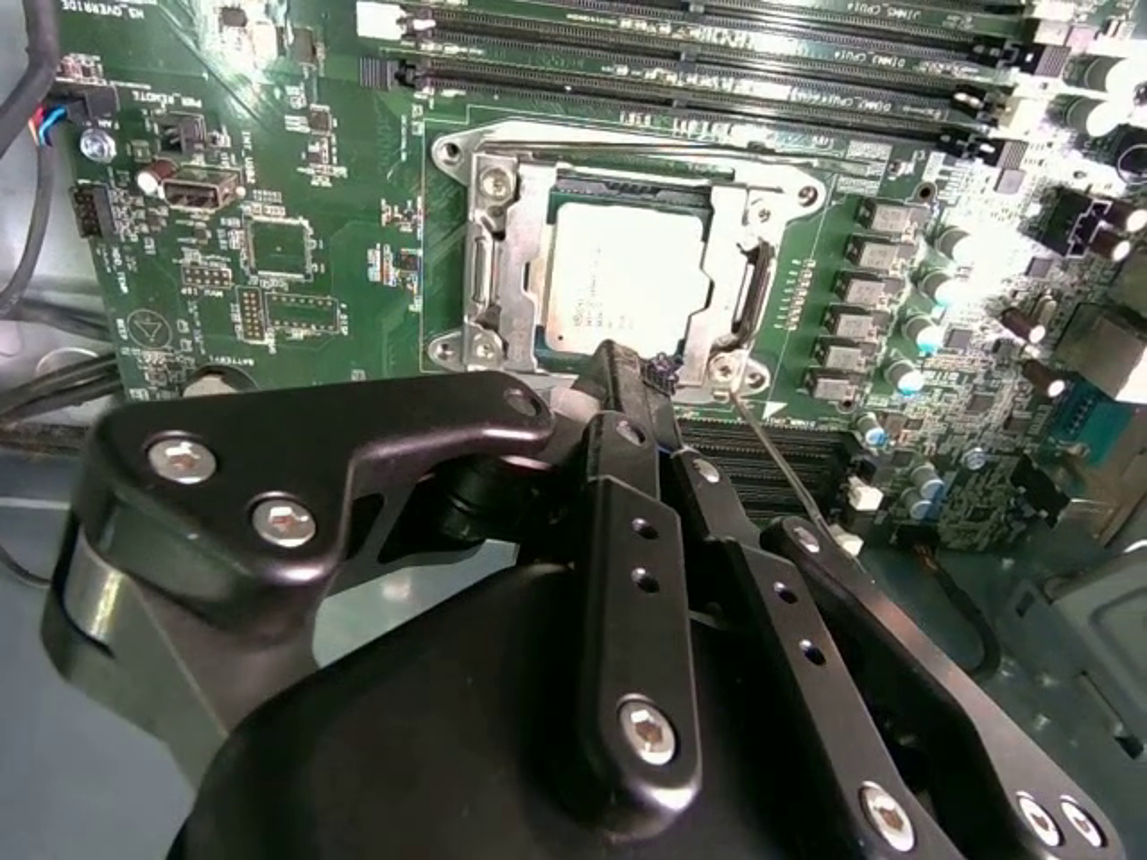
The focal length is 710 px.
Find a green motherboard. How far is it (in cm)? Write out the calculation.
Pixel: (280, 215)
Opposite edges: (99, 274), (1124, 274)
Span in the image = 1124 - 99 = 1025 px
Real span ~ 28.9 cm
Depth = focal length * real span / span in the image = 710 * 28.9 / 1025 = 20.0 cm
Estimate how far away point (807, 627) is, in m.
0.09
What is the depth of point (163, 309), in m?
0.20
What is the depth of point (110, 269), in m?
0.19
